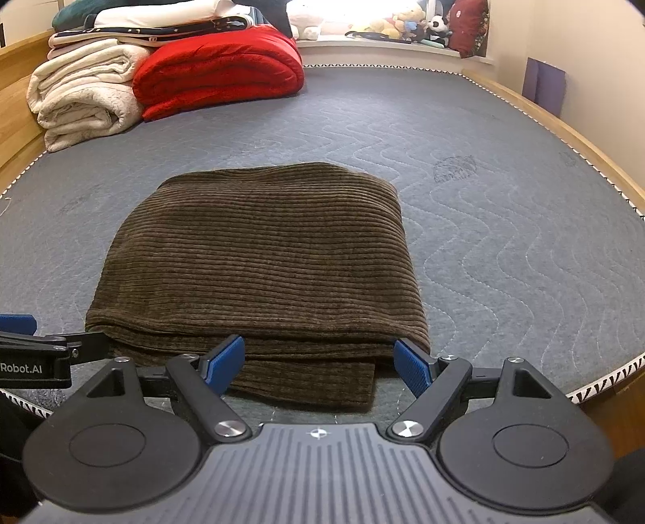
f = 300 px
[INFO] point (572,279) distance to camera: 29.9 cm
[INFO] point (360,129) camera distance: 62.5 cm
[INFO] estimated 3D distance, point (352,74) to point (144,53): 83.6 cm
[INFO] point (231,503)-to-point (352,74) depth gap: 101.7 cm
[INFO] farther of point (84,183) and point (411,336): point (84,183)
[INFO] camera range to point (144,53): 73.1 cm
